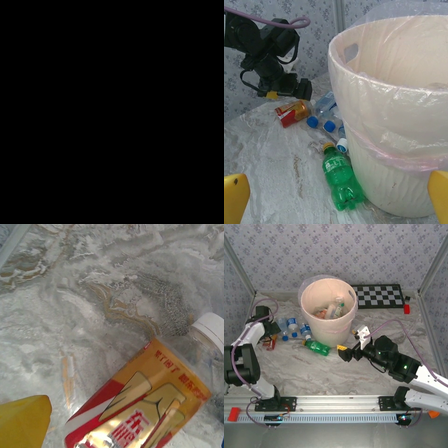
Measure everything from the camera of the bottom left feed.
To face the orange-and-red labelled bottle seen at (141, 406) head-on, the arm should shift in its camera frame down.
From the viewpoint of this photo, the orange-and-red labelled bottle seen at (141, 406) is 4 in away.
